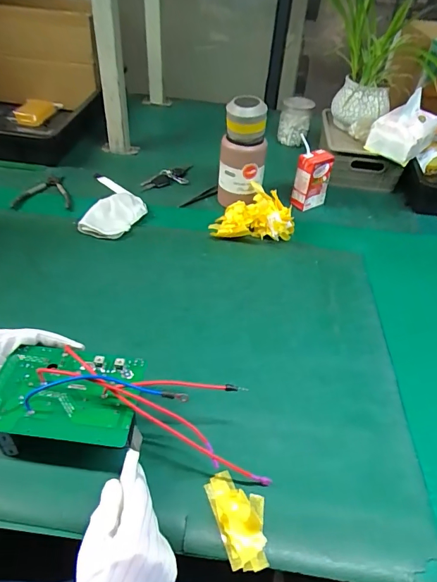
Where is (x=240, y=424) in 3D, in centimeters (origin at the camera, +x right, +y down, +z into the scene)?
(2.6, 15.8, 48.2)

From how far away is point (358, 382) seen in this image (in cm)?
54.1

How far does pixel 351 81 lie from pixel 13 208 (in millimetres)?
738

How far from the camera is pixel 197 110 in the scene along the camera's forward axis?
3.406ft

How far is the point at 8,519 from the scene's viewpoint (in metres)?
0.40

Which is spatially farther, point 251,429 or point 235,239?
point 235,239

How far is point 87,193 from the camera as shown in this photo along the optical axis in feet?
2.62

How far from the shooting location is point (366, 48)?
0.90 meters

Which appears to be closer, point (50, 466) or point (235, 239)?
point (50, 466)

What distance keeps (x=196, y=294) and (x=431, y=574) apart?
436mm

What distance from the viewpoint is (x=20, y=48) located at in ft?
3.11

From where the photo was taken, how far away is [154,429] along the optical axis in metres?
0.47

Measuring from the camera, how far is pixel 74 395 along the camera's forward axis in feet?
1.43

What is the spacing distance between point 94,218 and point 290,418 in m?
0.48

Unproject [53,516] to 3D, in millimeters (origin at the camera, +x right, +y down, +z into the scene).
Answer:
(-162, 220, 399)

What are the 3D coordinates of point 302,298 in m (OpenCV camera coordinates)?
(0.134, 0.012, 0.648)

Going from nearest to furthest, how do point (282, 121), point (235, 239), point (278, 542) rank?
point (278, 542), point (235, 239), point (282, 121)

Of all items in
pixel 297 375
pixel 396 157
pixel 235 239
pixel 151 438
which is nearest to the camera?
pixel 151 438

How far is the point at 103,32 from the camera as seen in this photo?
719 mm

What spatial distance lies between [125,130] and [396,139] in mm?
561

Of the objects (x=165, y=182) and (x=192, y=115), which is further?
(x=192, y=115)

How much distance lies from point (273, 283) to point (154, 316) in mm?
202
